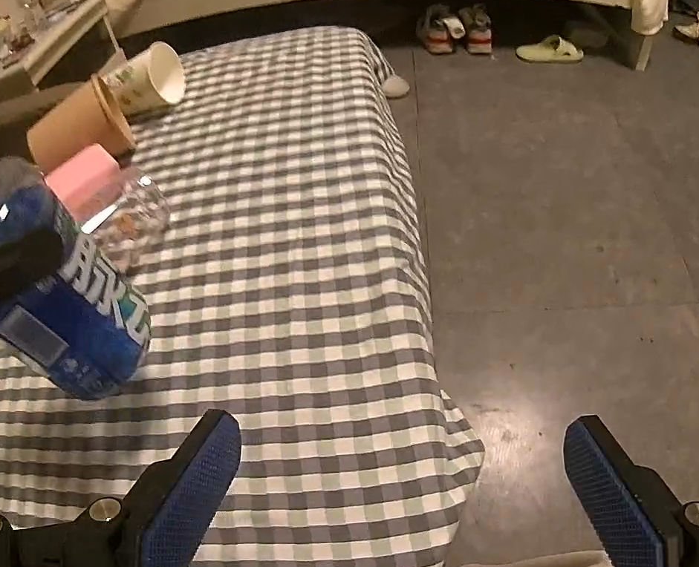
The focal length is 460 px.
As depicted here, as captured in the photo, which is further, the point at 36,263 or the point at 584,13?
the point at 584,13

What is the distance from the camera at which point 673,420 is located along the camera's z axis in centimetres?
65.6

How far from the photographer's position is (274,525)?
21.5 centimetres

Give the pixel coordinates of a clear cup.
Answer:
(136,217)

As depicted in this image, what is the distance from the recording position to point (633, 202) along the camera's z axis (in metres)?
0.946

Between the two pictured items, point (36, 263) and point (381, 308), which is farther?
point (381, 308)

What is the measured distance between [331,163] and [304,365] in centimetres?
17.2

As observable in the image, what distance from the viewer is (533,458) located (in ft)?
2.219

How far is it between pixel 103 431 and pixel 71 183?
19.9 cm

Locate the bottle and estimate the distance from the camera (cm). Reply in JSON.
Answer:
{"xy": [56, 283], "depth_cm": 15.2}

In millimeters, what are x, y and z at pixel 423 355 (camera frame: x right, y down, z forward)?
(43, 42, 264)

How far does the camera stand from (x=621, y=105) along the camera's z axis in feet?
3.832

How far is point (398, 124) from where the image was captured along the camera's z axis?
1188 mm

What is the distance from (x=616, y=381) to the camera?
720mm

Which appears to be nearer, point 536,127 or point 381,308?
point 381,308

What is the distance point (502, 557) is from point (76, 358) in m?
0.680

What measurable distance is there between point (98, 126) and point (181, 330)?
218mm

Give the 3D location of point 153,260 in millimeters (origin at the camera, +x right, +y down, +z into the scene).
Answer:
(-151, -18, 329)

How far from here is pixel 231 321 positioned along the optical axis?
0.289 meters
